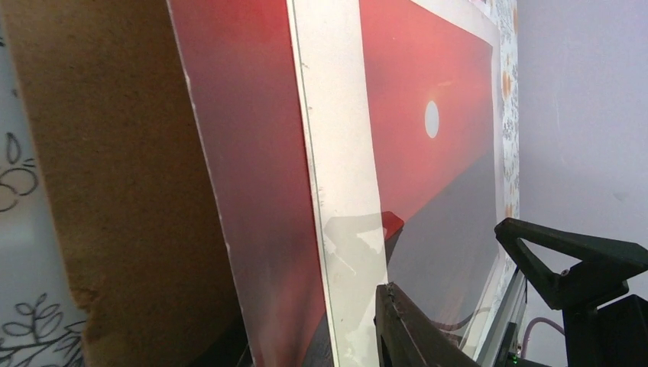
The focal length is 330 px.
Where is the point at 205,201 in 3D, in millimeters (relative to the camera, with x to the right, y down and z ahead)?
(-31, 5, 85)

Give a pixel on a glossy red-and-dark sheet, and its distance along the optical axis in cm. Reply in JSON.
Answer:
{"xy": [245, 169], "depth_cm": 9.3}

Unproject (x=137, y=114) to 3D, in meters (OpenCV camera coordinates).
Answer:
(-0.041, -0.015, 0.072)

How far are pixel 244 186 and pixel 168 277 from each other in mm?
30

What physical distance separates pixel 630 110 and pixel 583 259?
518 millimetres

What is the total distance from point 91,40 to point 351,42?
0.10 metres

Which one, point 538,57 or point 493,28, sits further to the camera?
point 538,57

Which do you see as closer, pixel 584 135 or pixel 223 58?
pixel 223 58

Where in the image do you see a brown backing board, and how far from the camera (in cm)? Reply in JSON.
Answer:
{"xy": [115, 169], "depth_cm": 6.8}

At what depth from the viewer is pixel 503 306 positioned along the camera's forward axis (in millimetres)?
479

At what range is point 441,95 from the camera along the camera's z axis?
0.23 metres

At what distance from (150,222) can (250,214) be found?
2.7 centimetres

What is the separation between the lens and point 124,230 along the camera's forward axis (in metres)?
0.07

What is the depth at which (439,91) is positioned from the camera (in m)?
0.23

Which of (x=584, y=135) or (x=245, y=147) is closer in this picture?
(x=245, y=147)

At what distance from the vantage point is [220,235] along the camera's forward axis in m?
0.09

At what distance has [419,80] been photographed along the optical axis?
20.0 cm

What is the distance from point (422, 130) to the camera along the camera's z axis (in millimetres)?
204

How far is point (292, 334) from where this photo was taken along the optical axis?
10.5 cm
